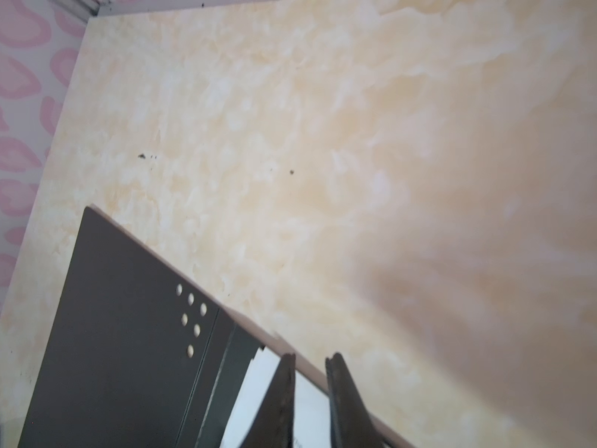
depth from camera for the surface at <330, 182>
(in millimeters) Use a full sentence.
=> From the viewpoint of this photo, the surface at <330, 182> is 141mm away.
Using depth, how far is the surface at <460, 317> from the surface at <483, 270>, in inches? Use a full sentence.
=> Between the surface at <460, 317> and the surface at <483, 270>, the distance is 0.8in.
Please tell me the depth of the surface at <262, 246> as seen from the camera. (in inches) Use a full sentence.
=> The surface at <262, 246> sits 6.3in from the camera.
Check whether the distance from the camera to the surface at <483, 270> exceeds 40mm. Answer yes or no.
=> yes
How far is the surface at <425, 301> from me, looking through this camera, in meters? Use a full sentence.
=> The depth of the surface at <425, 301> is 0.109m.
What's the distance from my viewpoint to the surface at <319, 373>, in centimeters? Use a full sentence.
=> From where the picture was taken, the surface at <319, 373> is about 13.0cm away.
